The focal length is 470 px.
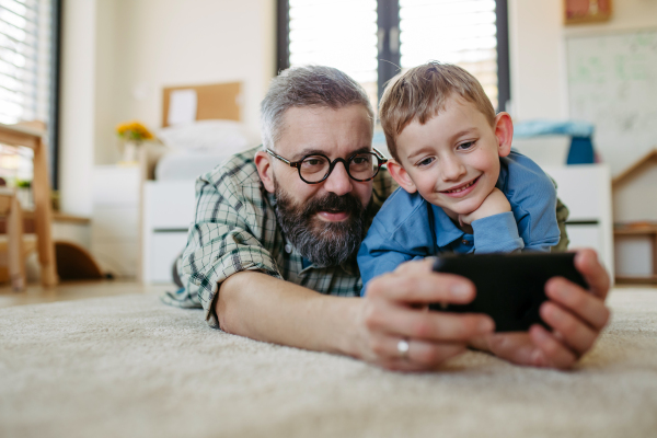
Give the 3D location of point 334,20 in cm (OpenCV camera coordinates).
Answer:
(5, -164, 392)

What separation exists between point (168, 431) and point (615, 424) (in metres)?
0.36

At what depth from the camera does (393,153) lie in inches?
38.0

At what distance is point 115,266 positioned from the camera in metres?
3.39

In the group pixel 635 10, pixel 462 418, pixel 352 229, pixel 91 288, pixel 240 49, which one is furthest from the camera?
pixel 240 49

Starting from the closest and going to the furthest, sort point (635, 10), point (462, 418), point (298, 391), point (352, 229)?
1. point (462, 418)
2. point (298, 391)
3. point (352, 229)
4. point (635, 10)

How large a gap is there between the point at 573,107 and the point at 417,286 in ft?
11.5

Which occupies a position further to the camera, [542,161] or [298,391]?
[542,161]

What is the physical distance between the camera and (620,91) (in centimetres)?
334

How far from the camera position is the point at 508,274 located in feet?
1.65

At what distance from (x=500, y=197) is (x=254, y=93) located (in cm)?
334

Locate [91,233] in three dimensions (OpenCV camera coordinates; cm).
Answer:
(-175, 11, 350)

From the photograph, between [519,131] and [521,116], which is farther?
[521,116]

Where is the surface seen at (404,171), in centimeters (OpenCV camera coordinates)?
(15, -10, 95)

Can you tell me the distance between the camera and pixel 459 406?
43 centimetres

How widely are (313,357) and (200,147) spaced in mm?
2388

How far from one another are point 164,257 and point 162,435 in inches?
88.9

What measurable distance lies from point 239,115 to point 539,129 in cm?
242

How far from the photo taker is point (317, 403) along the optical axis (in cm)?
44

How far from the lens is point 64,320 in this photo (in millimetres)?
1035

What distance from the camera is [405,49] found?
3814 millimetres

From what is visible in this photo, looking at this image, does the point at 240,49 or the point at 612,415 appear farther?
the point at 240,49

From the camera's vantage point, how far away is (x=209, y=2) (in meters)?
4.06
